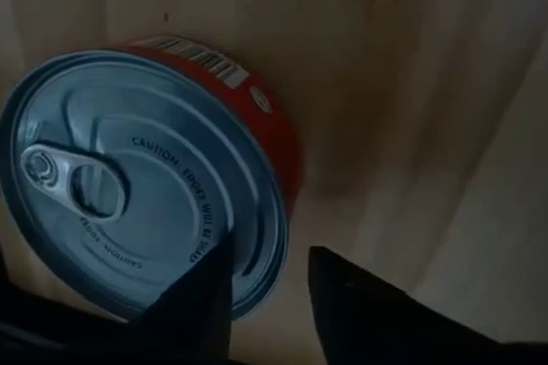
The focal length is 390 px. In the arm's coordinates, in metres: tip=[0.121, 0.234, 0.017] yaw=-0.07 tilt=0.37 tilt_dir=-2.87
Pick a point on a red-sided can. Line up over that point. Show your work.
Red-sided can: at (141, 184)
Spot straight below the gripper: (275, 262)
Offset right in the image ≈ -0.034 m
Offset up in the image ≈ 0.024 m
Image right, in the arm's axes = (cos(yaw), sin(yaw)) = (cos(-0.07), sin(-0.07)) = (0.998, -0.070)
Image up, in the arm's axes = (-sin(yaw), cos(yaw)) = (0.070, 0.998)
Move = offset right × image right + offset up × image up = -0.034 × (0.998, -0.070) + 0.024 × (0.070, 0.998) = (-0.032, 0.026) m
Target = tip + move = (0.121, 0.234) + (-0.032, 0.026) = (0.089, 0.260) m
Length of the move = √((-0.032)² + 0.026²) = 0.041 m
Lined up already (within 0.02 m)? 0.041 ≥ 0.02, so no
